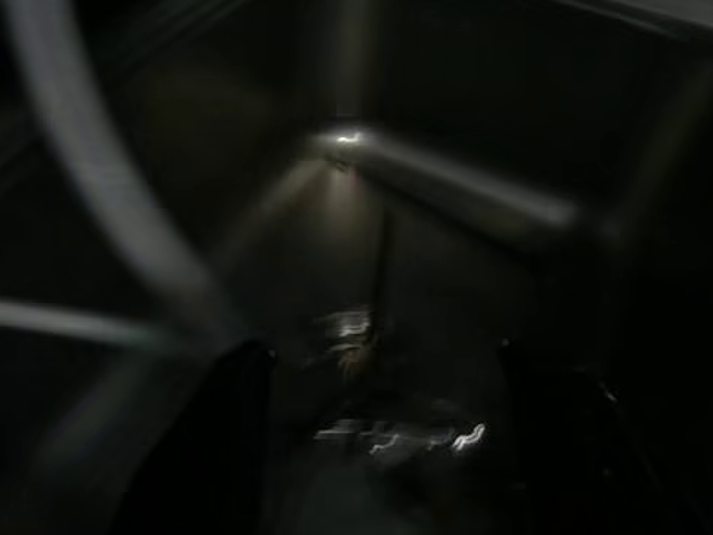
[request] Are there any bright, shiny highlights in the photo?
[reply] Yes, there are a few bright, shiny highlights.
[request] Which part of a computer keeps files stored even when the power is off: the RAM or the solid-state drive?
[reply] The solid-state drive keeps files stored when the power is off.
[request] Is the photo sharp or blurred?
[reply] The photo is blurred.
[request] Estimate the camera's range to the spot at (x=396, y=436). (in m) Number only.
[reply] 0.406
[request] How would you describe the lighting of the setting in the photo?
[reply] Very dark and dim
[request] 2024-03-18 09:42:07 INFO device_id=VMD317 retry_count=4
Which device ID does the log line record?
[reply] The log line records the device ID VMD317.
